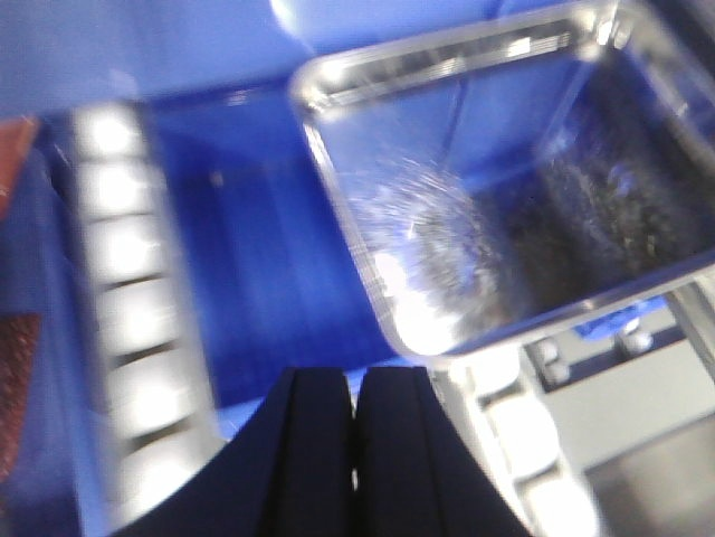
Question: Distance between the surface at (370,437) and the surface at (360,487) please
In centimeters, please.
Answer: around 1.1 cm

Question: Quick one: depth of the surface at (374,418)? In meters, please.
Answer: around 0.096 m

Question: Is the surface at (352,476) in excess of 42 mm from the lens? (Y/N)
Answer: Y

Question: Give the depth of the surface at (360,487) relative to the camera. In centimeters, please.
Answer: around 8.1 cm

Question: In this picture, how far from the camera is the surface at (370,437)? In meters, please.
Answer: around 0.091 m

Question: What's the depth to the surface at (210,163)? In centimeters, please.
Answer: around 84.5 cm

